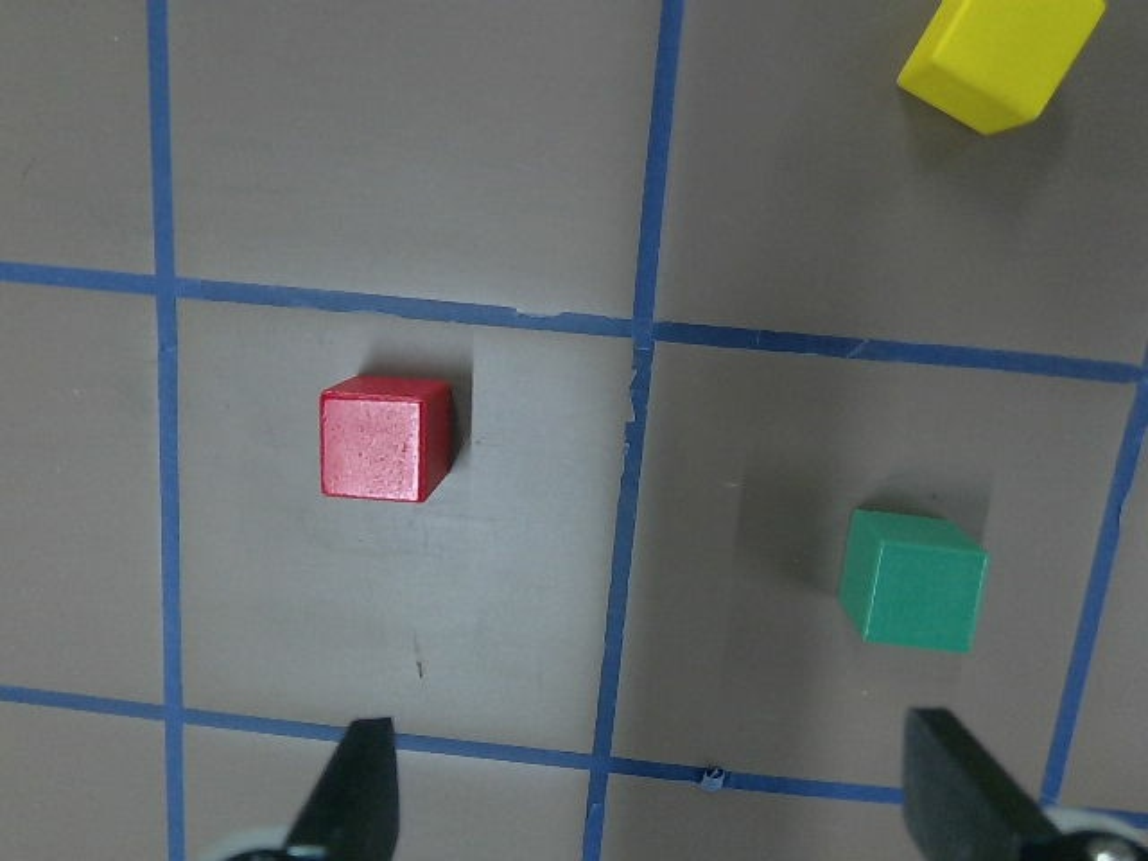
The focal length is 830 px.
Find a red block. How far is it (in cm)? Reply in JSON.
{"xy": [384, 426], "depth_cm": 36.5}
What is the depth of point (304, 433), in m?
0.427
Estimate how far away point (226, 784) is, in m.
0.473
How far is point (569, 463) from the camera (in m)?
0.421
